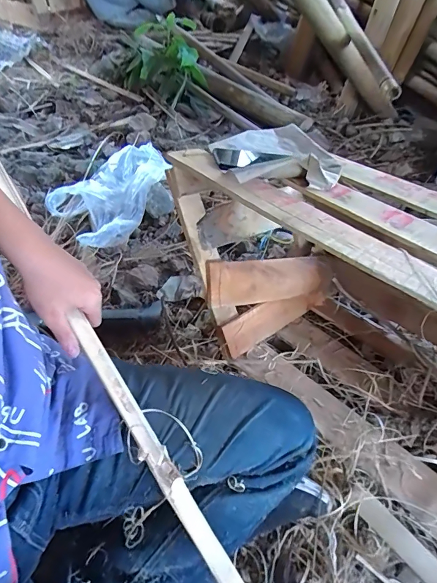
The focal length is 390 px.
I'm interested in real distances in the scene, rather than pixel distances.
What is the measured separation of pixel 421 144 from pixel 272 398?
4.065ft

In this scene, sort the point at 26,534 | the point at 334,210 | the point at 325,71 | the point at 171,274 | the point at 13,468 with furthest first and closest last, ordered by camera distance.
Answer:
the point at 325,71 → the point at 171,274 → the point at 334,210 → the point at 26,534 → the point at 13,468

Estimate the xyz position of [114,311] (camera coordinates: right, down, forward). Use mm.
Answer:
(-212, 41, 789)

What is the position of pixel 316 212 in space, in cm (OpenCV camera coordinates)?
(13.8, -11.2, 54.8)

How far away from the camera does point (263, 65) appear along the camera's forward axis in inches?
72.33

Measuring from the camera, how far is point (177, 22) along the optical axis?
167.4 centimetres

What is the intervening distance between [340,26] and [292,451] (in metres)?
1.207

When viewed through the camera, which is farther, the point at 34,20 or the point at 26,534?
the point at 34,20

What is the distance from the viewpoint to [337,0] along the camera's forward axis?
4.046 feet

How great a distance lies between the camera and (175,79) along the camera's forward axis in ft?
4.832

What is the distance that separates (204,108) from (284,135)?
0.805m

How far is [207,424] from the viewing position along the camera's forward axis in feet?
1.480

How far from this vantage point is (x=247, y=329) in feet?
2.368

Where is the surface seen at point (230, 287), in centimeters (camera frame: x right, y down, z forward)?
(2.1, -0.7, 69.5)

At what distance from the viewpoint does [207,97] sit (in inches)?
55.65

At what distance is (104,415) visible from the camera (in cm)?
43.9

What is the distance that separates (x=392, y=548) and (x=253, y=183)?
22.07 inches

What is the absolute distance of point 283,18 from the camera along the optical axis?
1.896 meters

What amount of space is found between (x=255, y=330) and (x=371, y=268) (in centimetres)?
31.9

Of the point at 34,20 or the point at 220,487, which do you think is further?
the point at 34,20

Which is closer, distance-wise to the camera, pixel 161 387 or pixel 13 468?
pixel 13 468

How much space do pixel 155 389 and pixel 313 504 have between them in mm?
288

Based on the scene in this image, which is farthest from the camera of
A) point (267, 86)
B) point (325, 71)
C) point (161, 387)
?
point (325, 71)
